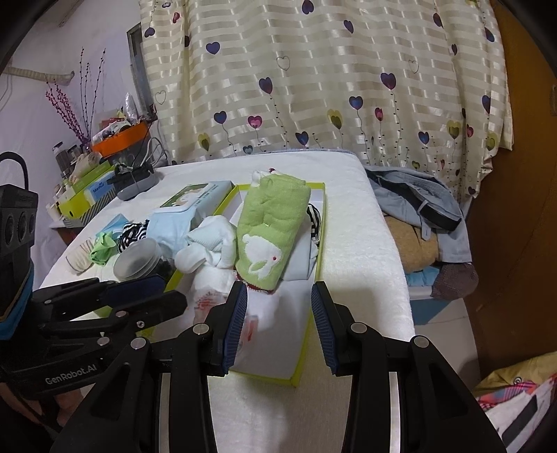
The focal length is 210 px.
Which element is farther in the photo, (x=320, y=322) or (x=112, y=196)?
(x=112, y=196)

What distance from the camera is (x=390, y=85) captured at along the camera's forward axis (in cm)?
53.8

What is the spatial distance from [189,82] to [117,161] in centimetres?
48.7

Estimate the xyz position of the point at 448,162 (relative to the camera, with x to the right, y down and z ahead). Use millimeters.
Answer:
(674, -279, 607)

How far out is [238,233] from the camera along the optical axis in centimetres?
20.4

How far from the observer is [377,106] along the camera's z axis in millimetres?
581

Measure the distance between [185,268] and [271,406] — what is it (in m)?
0.159

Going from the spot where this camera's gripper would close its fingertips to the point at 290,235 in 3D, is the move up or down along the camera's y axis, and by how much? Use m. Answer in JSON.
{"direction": "up", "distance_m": 0.035}

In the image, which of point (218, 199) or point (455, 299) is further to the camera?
point (455, 299)

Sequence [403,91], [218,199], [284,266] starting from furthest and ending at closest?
[403,91]
[218,199]
[284,266]

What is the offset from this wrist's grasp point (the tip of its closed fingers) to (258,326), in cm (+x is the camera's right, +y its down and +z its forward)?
(-1.9, 5.3, 6.4)

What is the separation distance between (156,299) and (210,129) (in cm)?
72.1

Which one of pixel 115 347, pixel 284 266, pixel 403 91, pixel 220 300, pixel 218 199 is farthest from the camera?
pixel 403 91

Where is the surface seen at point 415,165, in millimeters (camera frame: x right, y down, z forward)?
(541, -265, 681)

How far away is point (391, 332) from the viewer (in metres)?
0.163

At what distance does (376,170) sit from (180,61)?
0.771m

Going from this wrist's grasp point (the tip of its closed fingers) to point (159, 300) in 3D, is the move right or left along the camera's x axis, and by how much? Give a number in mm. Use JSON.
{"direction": "left", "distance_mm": 77}

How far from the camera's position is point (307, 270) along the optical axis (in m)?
0.222

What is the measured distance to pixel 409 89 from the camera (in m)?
0.495

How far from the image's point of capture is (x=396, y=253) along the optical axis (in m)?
0.234

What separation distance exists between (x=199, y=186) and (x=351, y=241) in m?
0.242

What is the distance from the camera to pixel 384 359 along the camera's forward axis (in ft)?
0.190

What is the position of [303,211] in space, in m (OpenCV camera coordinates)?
(0.023, -0.020, 0.188)

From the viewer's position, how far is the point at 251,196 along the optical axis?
0.641ft

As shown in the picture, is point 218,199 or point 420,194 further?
point 420,194

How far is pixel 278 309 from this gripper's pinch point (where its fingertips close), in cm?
8.5

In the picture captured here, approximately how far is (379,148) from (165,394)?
86.1cm
